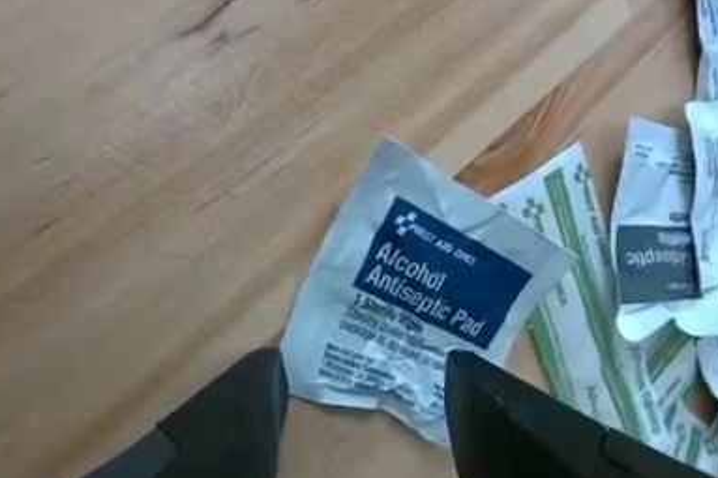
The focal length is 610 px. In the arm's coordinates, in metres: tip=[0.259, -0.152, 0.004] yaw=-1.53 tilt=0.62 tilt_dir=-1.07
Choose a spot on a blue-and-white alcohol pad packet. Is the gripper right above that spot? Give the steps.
Blue-and-white alcohol pad packet: pixel (413, 289)
Where the gripper would land: (354, 376)
Error right in the picture ≈ 0.014 m
Error up in the picture ≈ 0.015 m
Picture right, in the arm's axes = (cos(yaw), sin(yaw)) = (cos(-1.53), sin(-1.53)) = (0.041, -0.999)
Picture up, in the arm's axes = (-sin(yaw), cos(yaw)) = (0.999, 0.041)
Move = error right × picture right + error up × picture up = 0.014 × (0.041, -0.999) + 0.015 × (0.999, 0.041) = (0.016, -0.013) m
Target = tip + move = (0.259, -0.152) + (0.016, -0.013) = (0.275, -0.165) m
Distance to move = √(0.016² + (-0.013)²) = 0.021 m
Lined up (within 0.02 m)? 0.021 ≥ 0.02, so no
